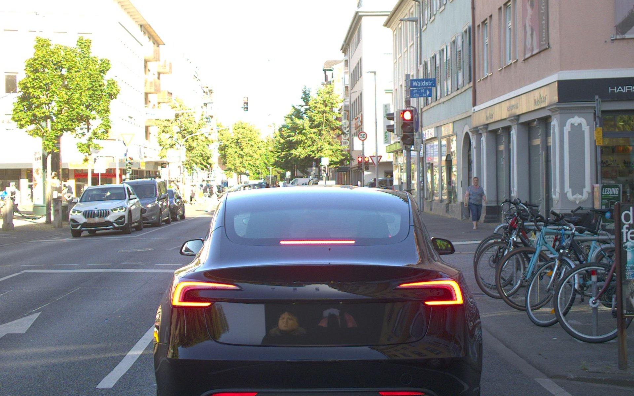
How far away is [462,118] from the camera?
147 feet

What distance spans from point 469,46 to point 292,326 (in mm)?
37627

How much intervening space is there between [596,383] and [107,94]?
45.5 metres

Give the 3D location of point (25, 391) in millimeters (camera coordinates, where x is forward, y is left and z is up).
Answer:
(8194, 2097, -1422)

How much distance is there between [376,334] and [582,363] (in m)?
4.09

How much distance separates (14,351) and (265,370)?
4.97 meters

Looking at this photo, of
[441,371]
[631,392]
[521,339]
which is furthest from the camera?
[521,339]

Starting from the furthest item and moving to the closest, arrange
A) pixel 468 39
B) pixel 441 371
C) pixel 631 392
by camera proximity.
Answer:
pixel 468 39, pixel 631 392, pixel 441 371

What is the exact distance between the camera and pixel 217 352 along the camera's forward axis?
5.76 m

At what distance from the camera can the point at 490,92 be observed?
38506 mm

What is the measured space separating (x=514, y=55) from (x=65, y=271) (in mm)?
19167

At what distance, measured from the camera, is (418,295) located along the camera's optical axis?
231 inches

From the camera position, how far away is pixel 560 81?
28.0m

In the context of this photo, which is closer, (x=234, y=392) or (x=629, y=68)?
(x=234, y=392)

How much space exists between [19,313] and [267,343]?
26.4ft

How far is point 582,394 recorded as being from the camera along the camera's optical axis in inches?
312

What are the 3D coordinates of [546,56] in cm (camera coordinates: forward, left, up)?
(2979, -611, 360)

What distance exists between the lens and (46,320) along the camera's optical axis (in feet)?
40.5

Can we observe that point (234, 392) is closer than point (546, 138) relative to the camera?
Yes

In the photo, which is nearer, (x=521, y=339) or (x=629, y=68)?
(x=521, y=339)

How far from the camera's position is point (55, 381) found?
861cm

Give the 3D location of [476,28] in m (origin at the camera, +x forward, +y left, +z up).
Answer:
(41.45, -5.92, 6.03)

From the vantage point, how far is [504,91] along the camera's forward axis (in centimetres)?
3593
